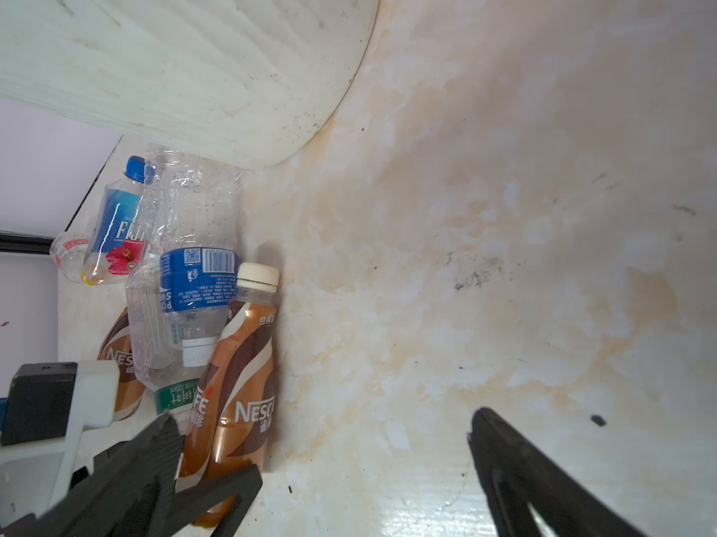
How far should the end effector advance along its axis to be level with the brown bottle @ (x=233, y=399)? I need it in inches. 3 inches
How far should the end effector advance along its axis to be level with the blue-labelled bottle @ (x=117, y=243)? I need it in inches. 12 inches
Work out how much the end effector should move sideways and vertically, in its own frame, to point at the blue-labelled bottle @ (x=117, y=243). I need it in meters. Left: 0.28 meters and down: 0.07 meters
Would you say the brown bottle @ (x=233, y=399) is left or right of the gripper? Left
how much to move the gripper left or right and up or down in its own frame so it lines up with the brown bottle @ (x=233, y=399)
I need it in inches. Left: 3 inches and down: 3 inches
